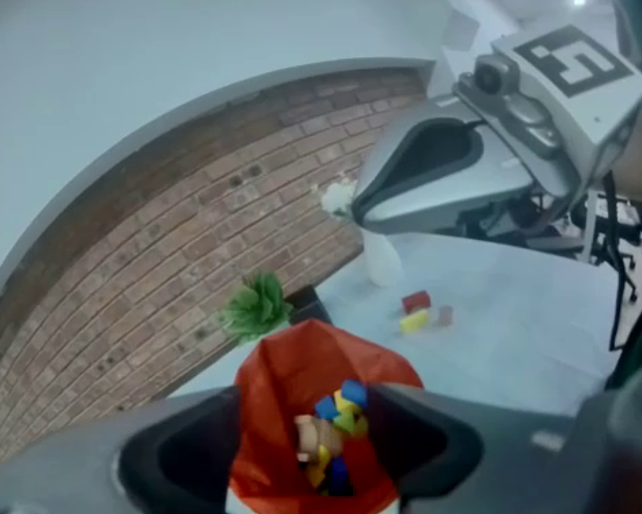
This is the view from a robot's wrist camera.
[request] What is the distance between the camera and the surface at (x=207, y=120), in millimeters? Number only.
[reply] 534
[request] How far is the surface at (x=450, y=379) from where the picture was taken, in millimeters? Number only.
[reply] 287
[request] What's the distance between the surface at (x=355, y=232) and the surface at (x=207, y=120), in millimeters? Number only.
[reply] 661
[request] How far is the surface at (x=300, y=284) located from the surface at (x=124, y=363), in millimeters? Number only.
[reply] 731
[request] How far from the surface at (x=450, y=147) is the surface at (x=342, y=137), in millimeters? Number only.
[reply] 742
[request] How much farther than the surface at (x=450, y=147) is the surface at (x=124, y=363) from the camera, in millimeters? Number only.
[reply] 341
